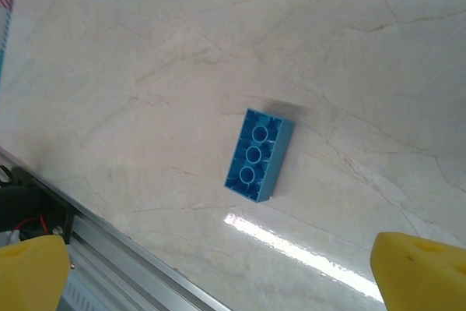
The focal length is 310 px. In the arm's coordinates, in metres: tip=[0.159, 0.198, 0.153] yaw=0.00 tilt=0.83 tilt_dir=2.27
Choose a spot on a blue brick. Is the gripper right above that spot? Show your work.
Blue brick: at (264, 137)
Where the gripper would land: (339, 208)
Offset right in the image ~ -0.047 m
Offset up in the image ~ 0.052 m
Image right, in the arm's axes = (cos(yaw), sin(yaw)) = (cos(0.00), sin(0.00)) = (1.000, 0.000)
Image up, in the arm's axes = (-sin(yaw), cos(yaw)) = (0.000, 1.000)
Move = offset right * image right + offset up * image up = -0.047 * (1.000, 0.000) + 0.052 * (0.000, 1.000) = (-0.047, 0.052) m
Goal = tip + move = (0.159, 0.198) + (-0.047, 0.052) = (0.112, 0.250) m
Distance to move = sqrt((-0.047)**2 + 0.052**2) = 0.070 m
Lined up (within 0.02 m)? 0.070 >= 0.02, so no
